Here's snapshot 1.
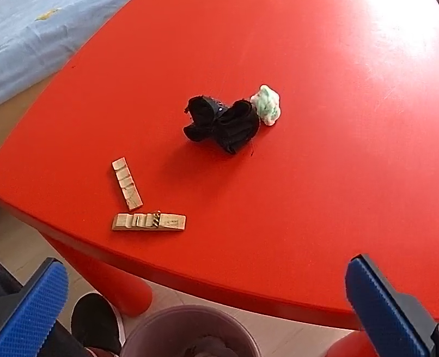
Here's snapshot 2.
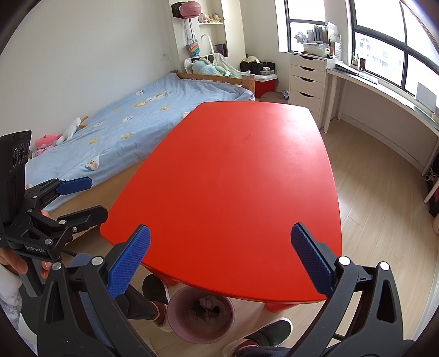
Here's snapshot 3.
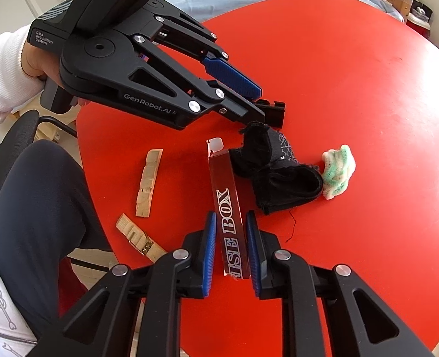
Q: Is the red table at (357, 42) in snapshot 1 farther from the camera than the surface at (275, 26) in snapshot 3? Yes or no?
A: yes
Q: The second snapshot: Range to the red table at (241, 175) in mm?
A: 390 millimeters
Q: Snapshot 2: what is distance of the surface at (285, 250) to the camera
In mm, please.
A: 251 millimeters
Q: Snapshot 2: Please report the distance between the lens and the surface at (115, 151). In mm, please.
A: 658 millimeters
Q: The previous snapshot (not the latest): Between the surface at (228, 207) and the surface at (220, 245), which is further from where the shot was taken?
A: the surface at (228, 207)
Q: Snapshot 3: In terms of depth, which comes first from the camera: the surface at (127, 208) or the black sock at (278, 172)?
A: the black sock at (278, 172)
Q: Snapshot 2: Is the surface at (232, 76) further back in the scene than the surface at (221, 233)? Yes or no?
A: yes
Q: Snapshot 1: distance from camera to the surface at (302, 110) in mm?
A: 304 millimeters
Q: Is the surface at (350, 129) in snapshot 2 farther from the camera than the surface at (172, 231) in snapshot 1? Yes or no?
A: yes
